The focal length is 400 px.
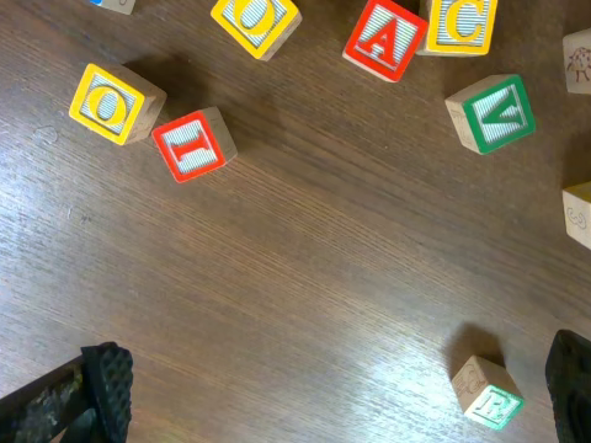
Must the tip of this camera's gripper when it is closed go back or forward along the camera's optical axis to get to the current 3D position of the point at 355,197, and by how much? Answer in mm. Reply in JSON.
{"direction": "forward", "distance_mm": 148}

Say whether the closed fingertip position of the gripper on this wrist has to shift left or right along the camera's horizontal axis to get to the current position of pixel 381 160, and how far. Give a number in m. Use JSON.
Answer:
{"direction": "right", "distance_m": 0.044}

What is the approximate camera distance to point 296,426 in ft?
1.01

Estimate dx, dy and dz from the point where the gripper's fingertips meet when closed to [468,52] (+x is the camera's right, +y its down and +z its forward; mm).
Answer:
(75, -114, 88)

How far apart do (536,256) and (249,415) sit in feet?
0.78

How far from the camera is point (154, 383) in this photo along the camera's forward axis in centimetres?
30.5

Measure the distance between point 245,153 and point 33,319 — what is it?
19.7 centimetres

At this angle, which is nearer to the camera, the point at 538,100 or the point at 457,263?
the point at 538,100

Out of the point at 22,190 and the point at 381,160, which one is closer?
the point at 381,160

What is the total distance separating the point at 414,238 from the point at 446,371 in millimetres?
108

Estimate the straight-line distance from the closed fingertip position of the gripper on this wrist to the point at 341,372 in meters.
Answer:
0.21

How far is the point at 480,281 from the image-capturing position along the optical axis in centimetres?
25.4

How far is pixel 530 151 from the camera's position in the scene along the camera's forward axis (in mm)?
224

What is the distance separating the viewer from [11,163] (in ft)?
0.84

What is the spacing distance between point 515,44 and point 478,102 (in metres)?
0.05

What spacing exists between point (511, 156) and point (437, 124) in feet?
0.16

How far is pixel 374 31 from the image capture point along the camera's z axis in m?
0.18

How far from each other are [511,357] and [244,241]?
0.670ft

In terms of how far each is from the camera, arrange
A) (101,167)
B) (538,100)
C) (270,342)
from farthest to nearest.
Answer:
(270,342), (101,167), (538,100)

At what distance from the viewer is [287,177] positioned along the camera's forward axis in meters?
0.24

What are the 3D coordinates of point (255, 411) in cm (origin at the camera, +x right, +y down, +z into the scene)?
(-3.0, 14.5, 30.7)

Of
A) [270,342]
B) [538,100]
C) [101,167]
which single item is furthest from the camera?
[270,342]

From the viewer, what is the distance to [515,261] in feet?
0.81

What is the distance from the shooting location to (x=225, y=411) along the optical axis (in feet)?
1.01

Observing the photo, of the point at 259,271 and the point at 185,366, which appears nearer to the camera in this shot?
the point at 259,271

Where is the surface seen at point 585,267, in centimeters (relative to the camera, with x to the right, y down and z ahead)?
(18.9, 3.0, 24.4)

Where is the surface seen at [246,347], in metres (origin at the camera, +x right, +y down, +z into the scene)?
(-0.034, 0.090, 0.287)
